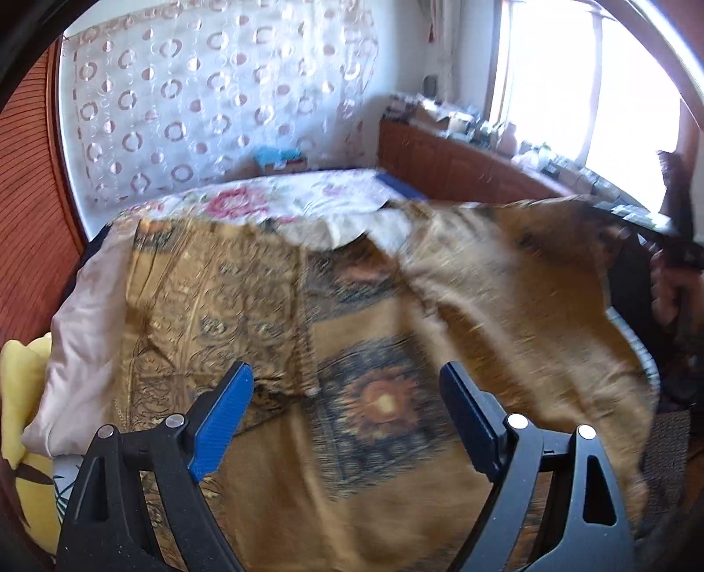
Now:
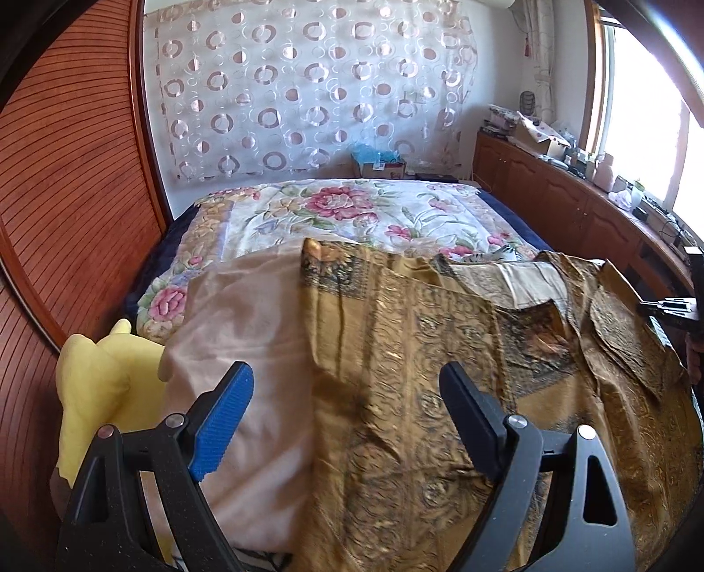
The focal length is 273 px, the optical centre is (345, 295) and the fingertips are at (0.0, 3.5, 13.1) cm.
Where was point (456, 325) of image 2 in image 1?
[258, 268]
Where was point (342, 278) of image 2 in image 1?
[160, 242]
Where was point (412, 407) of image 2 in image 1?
[193, 328]
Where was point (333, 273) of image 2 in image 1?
[154, 240]
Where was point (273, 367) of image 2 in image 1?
[108, 311]
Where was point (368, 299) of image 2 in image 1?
[175, 253]
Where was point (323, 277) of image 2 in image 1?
[145, 244]
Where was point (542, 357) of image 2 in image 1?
[353, 286]
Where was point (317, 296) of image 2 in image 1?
[138, 256]
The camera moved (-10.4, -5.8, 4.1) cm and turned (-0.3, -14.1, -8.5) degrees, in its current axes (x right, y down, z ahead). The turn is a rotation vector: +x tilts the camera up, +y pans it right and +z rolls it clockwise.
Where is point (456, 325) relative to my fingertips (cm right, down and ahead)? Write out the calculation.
In image 1: (258, 268)
Lens distortion: too large to triangulate
Depth by eye ≈ 20.7 cm
Right of the camera ≈ 9.0 cm
Down from the camera ≈ 2.5 cm
Offset = (right, down, depth) - fingertips = (9.0, 2.5, 20.7) - (0.0, 3.5, 13.1) = (9.0, -1.0, 7.6) cm
If I closed now, would that point be between the fingertips? no
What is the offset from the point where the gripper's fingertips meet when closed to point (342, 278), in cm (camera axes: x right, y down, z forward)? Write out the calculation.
In image 1: (160, 242)
Lens distortion: too large to triangulate
Depth by eye ≈ 19.8 cm
Right of the camera = (x - centre x) × depth / focal length = (342 - 345) × 19.8 / 273 = -0.2 cm
Down from the camera = (y - centre y) × depth / focal length = (278 - 295) × 19.8 / 273 = -1.2 cm
Offset = (right, down, depth) - fingertips = (-0.2, -1.2, 19.8) - (0.0, 3.5, 13.1) = (-0.2, -4.7, 6.7) cm
If I closed now, would that point be between the fingertips? no
